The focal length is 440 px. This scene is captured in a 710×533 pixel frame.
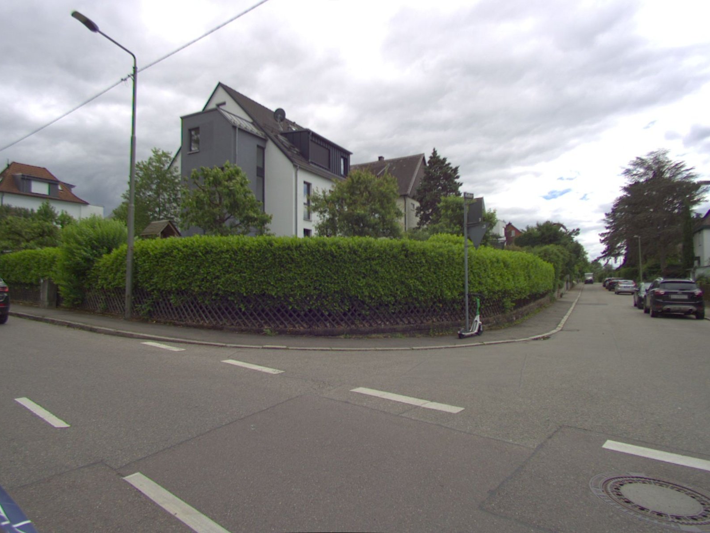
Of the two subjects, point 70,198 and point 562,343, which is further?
point 70,198

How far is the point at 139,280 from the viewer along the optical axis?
510 inches

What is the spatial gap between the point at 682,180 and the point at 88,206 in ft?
240

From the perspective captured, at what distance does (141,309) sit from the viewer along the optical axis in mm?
12835

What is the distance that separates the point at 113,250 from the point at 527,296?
1624 centimetres

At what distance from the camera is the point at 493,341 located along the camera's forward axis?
12.0 metres

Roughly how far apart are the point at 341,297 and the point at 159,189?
19878 mm

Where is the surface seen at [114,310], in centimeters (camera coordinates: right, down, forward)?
(-761, 134, 1369)

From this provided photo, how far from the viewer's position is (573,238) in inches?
2495

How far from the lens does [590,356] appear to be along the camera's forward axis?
9690 mm

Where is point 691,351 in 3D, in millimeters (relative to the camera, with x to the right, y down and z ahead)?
(7686, 1888, 10482)

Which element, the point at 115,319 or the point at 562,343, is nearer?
the point at 562,343

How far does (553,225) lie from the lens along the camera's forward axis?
214 ft

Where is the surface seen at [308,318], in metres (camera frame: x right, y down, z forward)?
(-1.21, 1.30, 11.38)

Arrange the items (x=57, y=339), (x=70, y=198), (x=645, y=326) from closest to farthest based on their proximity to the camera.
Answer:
(x=57, y=339)
(x=645, y=326)
(x=70, y=198)

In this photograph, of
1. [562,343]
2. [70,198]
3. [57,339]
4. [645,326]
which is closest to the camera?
[57,339]

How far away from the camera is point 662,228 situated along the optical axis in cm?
5968

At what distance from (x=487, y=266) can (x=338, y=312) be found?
5.53 m

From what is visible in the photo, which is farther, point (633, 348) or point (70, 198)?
point (70, 198)

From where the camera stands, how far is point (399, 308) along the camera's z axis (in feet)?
39.1

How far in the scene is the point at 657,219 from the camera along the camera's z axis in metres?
60.3

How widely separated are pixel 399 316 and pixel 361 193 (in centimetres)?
600

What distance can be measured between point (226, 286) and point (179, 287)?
1574 mm
